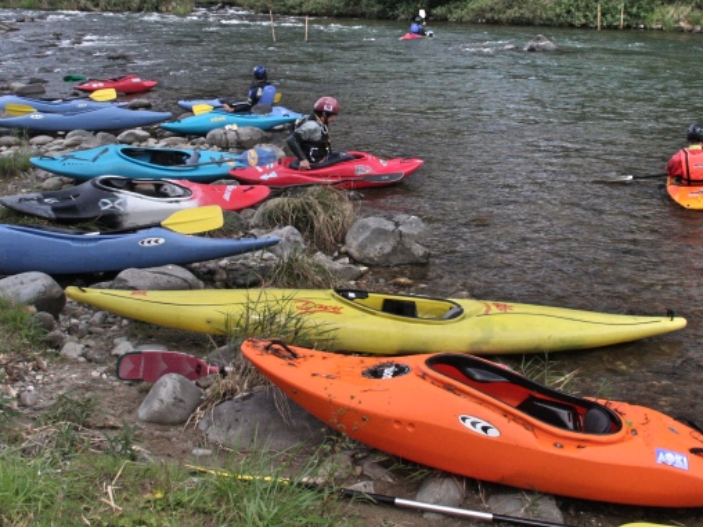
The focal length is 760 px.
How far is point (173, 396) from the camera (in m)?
3.156
